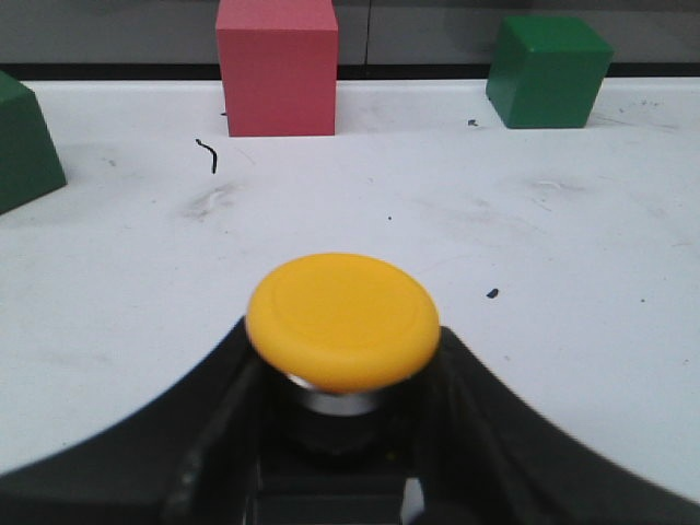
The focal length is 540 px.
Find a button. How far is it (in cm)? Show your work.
Location: (346, 323)
Endpoints: (246, 323), (439, 323)
Apparent span = 439 − 246 = 193 px
Actual span ≈ 3.7 cm
Distance from the camera = focal length × actual span ÷ apparent span = 540 × 3.7 ÷ 193 = 10.4 cm
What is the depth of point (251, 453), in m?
0.097
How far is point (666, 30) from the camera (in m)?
0.361
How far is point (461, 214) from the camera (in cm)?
25.5
